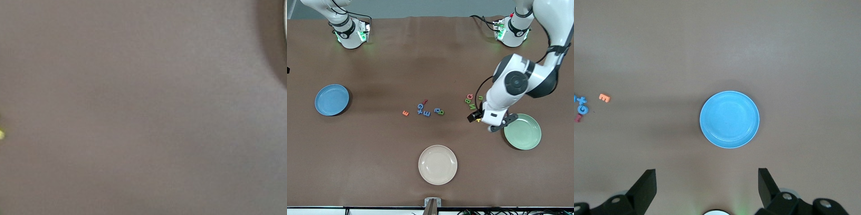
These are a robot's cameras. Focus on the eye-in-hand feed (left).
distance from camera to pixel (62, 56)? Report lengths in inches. 12.9
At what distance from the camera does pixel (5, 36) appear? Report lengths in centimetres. 31.5
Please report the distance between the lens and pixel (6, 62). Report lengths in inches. 12.6
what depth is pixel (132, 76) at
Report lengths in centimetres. 34.1
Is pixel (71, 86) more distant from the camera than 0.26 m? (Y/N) Y.
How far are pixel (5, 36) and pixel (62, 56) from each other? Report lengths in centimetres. 4.6
